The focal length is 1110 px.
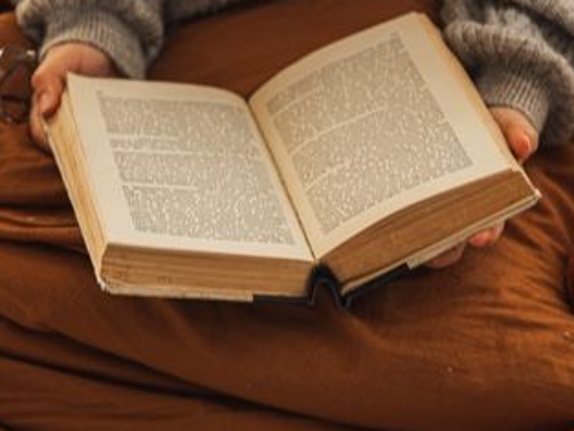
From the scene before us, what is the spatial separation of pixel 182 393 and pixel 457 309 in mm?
237

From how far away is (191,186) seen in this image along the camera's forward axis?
0.85 metres

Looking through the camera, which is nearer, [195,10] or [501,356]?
[501,356]

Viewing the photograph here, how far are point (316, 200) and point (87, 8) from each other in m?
0.34

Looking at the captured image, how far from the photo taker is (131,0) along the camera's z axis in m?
1.04

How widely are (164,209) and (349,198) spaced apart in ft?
0.46

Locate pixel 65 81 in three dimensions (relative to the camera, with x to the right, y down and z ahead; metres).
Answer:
(-0.19, -0.12, 0.97)

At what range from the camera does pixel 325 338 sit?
885 millimetres

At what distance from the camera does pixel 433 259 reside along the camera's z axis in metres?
0.91

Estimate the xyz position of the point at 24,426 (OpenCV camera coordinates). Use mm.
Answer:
(-221, 177, 923)

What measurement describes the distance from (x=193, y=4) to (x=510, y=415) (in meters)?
0.51

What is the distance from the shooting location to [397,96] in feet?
3.00

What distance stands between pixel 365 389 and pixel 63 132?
0.32m

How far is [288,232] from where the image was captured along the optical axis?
84cm

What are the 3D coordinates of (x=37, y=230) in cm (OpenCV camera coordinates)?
(-21, 1, 92)

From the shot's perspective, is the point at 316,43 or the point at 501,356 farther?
the point at 316,43

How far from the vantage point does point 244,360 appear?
0.88m

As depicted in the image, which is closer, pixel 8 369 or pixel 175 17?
pixel 8 369

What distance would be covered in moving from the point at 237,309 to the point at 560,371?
26 cm

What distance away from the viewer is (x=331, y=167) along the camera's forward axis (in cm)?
88

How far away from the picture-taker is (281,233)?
2.73 ft
